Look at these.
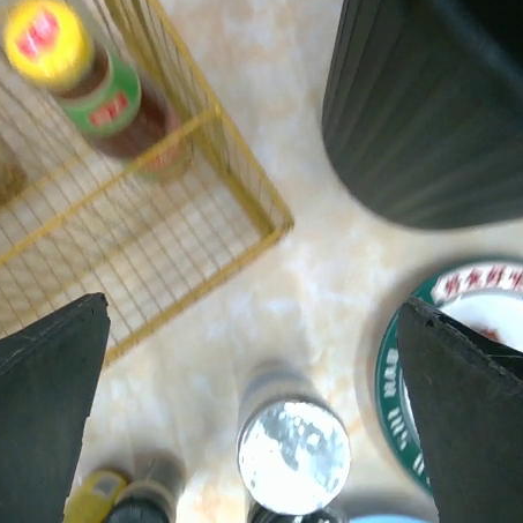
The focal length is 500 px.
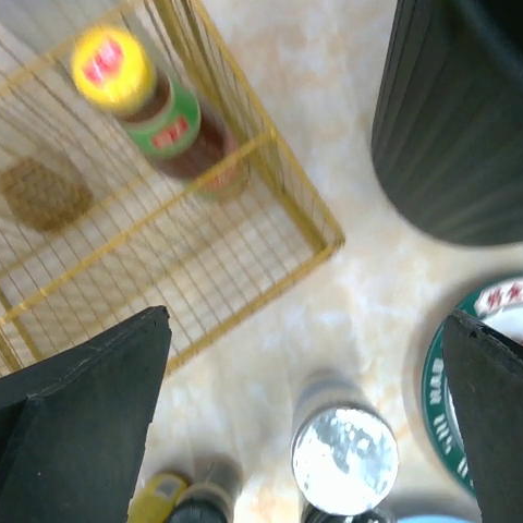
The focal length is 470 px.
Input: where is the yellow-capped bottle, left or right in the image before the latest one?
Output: left
